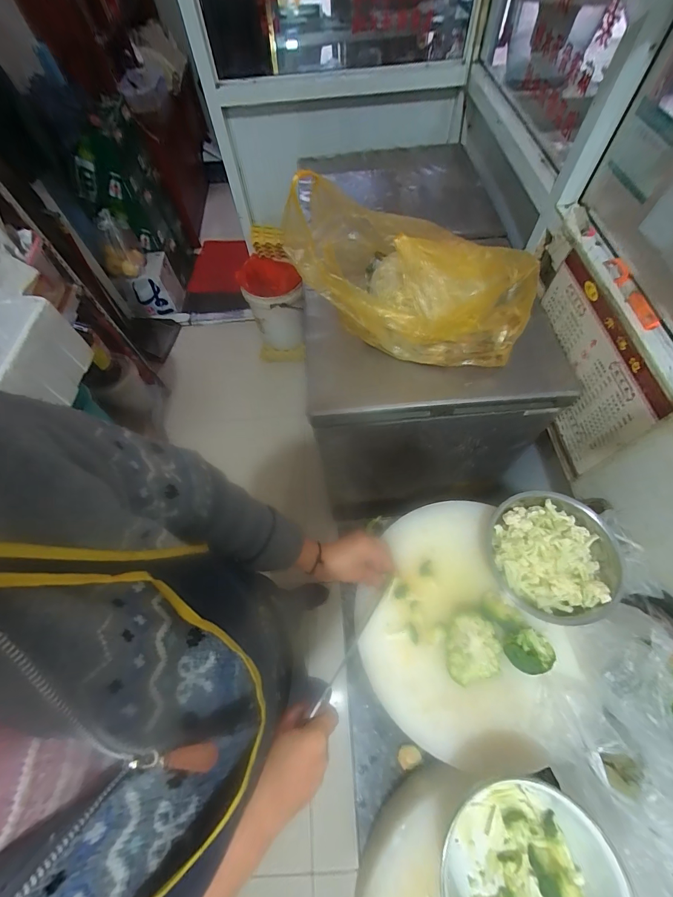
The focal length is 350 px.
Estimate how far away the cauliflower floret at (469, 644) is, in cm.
49.9
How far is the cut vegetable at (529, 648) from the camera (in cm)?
49.6
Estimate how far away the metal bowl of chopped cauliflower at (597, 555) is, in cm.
52.0
